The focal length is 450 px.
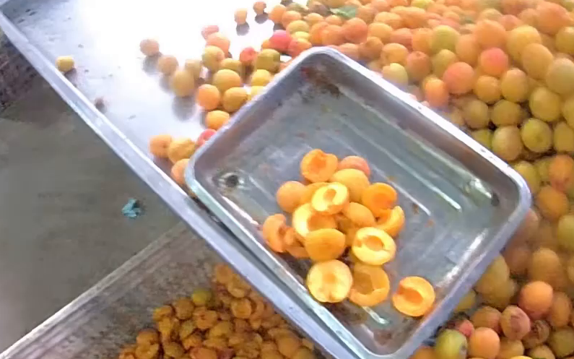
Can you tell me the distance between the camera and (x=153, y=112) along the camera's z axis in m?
0.73

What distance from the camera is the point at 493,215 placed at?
46.8 cm

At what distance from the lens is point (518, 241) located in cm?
44.4

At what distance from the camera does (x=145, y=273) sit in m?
0.72

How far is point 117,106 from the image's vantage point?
0.75m

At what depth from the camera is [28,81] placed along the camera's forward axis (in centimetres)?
137.9

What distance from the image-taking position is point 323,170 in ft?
1.75

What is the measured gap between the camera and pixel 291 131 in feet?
1.90
